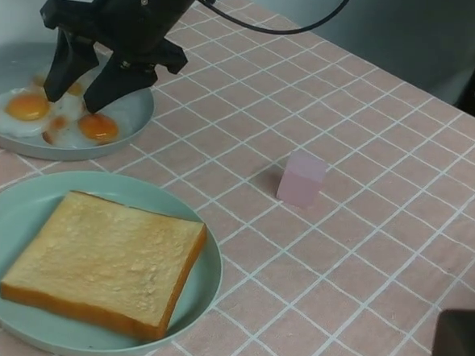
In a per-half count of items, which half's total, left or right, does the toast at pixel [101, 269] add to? left
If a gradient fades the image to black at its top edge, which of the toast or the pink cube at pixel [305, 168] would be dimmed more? the pink cube
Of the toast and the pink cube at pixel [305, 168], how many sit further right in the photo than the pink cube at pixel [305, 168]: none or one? none
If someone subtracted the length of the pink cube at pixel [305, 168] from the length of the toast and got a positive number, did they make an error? no
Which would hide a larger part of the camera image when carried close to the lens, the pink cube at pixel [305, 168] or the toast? the toast
